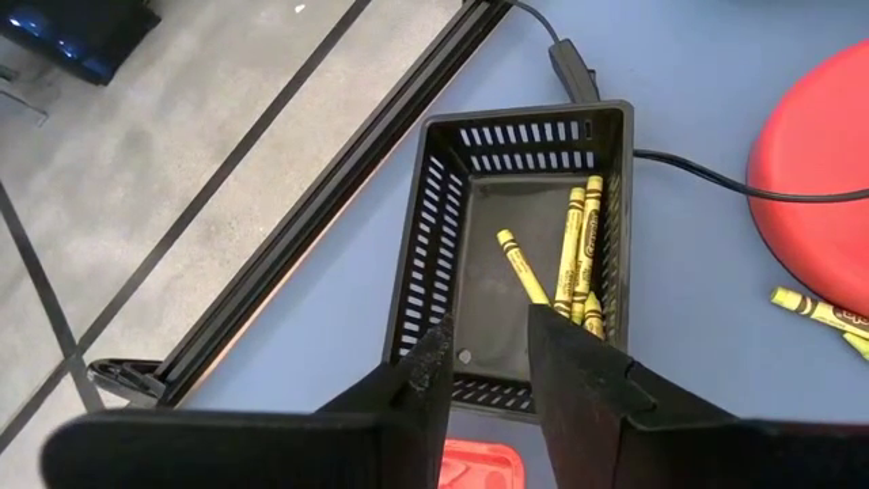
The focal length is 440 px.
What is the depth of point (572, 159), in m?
0.252
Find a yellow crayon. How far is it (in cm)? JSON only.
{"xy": [535, 291], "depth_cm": 24.7}
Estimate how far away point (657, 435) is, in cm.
5.1
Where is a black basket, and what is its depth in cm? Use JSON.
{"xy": [503, 158], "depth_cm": 26.4}
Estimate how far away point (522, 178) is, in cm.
27.4
